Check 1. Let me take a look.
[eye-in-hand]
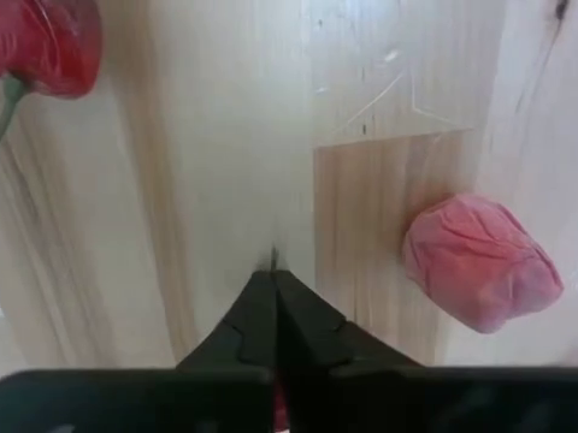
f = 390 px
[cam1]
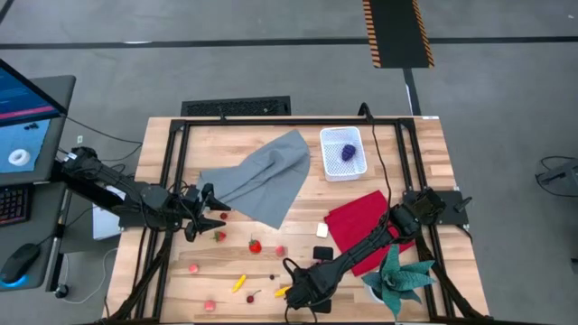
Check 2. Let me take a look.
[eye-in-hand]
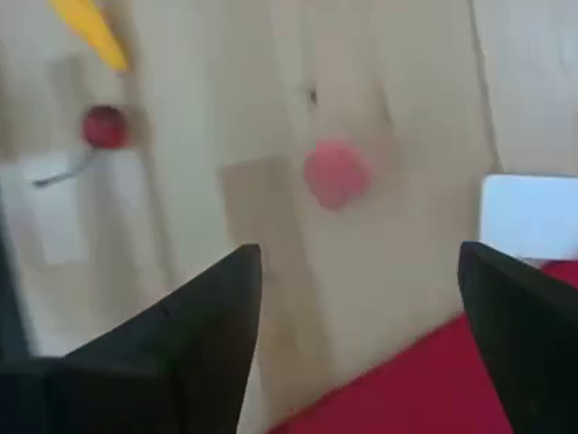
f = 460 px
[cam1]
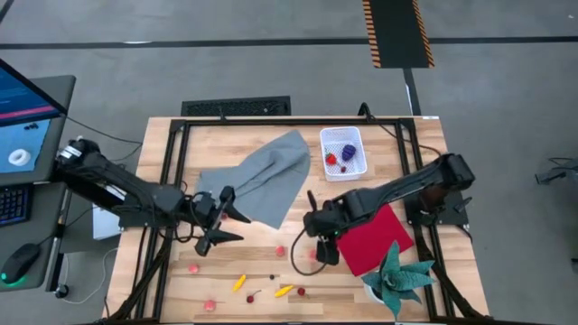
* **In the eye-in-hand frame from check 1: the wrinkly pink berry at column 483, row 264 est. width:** 3.0 cm
